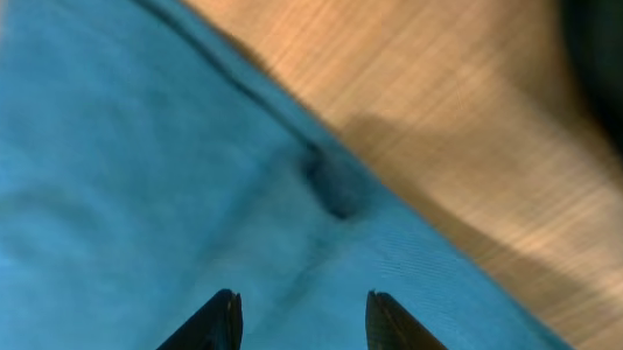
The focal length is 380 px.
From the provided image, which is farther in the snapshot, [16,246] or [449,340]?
[16,246]

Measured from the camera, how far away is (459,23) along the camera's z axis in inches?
4.74

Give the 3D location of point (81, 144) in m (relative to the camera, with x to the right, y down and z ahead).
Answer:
(-0.121, -0.016, 0.194)

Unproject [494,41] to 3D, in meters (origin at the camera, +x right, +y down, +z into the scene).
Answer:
(0.057, -0.042, 0.118)

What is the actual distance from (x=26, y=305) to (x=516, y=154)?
0.28 m

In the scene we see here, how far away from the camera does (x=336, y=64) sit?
137mm

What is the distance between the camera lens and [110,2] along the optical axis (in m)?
0.17

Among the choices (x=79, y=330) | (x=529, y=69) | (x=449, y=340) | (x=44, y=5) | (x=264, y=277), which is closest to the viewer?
(x=529, y=69)

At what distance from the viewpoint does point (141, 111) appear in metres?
0.17

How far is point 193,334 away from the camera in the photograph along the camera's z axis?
6.8cm

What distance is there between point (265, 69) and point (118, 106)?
8.3 centimetres

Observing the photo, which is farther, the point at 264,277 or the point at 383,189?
the point at 264,277

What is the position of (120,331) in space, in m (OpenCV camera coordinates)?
(-0.102, 0.084, 0.201)

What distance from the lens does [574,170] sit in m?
0.12

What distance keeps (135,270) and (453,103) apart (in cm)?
16.6

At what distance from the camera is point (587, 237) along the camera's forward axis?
116 mm

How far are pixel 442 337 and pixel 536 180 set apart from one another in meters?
0.06

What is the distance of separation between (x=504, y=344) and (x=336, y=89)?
0.347 feet

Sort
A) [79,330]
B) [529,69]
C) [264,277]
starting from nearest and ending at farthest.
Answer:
[529,69], [264,277], [79,330]

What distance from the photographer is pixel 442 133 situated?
0.13m

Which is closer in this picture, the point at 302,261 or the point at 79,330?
the point at 302,261

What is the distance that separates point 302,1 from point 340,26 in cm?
1.8

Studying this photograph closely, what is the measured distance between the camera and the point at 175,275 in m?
0.18
